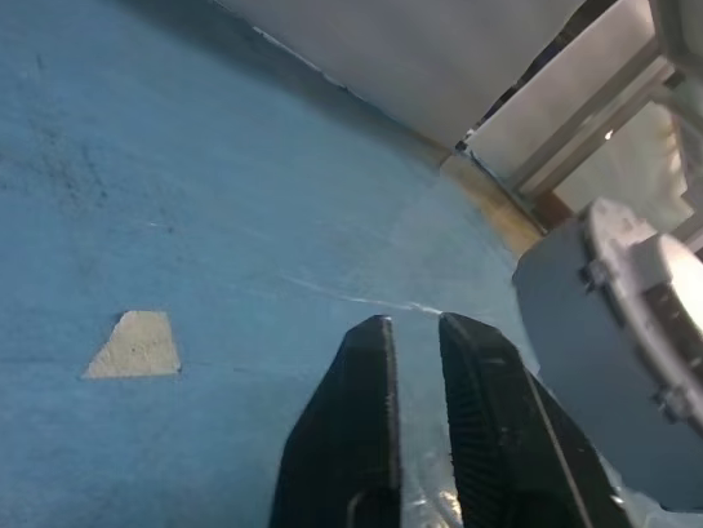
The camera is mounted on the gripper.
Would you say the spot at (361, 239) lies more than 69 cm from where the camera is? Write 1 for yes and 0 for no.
0
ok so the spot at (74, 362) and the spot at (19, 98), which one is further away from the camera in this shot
The spot at (19, 98).
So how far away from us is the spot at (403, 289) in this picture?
32.5 cm.
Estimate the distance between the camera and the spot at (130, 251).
18.4 cm.
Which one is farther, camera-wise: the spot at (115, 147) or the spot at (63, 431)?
The spot at (115, 147).
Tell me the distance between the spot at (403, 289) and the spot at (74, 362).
21.8 cm.
